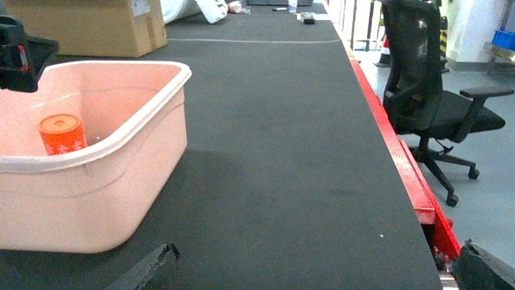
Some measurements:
how much left or right till im lined up with the box
No need to be exact. -> Left: 0.19 meters
